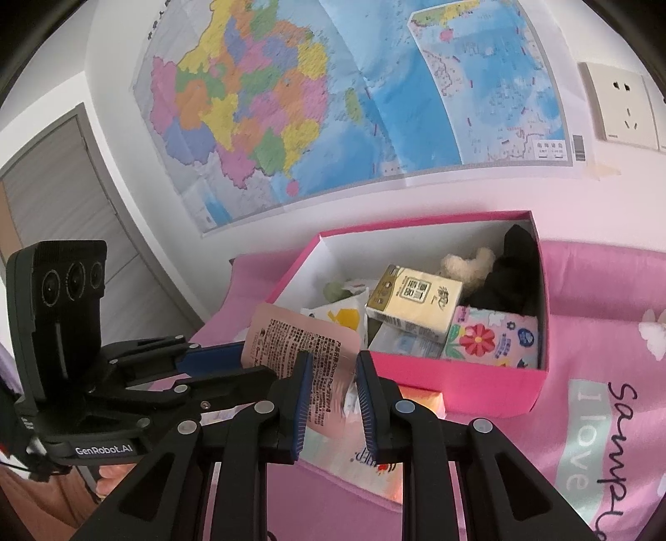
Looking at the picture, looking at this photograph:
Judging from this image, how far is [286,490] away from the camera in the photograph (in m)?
0.19

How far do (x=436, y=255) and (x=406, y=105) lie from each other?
18.2 cm

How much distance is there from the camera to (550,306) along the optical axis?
21.4 centimetres

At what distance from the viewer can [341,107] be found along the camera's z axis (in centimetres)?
25.8

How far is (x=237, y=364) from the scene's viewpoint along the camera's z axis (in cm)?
14.9

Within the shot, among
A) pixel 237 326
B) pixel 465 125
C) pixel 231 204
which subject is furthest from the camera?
pixel 231 204

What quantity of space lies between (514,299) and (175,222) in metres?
1.06

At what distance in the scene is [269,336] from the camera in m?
0.14

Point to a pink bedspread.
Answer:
(604, 416)

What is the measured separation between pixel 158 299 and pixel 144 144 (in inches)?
35.75

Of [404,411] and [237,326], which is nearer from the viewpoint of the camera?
[404,411]

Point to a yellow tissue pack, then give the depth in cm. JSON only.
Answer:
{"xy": [416, 304], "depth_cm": 20.2}

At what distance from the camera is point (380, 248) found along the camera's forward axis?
330 mm

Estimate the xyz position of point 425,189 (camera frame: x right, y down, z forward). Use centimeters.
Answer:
(11.1, -12.6, 28.4)

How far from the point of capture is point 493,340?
15.7 cm

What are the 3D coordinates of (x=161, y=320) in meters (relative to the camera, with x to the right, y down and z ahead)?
(-0.998, 0.162, 1.227)

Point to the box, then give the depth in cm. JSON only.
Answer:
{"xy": [458, 379], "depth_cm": 14.6}

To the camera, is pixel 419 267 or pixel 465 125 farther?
pixel 419 267

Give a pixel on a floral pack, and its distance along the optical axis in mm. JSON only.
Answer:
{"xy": [491, 337], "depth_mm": 159}

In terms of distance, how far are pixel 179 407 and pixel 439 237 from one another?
0.28 m

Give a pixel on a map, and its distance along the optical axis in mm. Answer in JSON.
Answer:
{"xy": [333, 104], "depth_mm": 259}

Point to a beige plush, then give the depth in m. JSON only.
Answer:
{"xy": [470, 262], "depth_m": 0.216}

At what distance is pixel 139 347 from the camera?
137mm
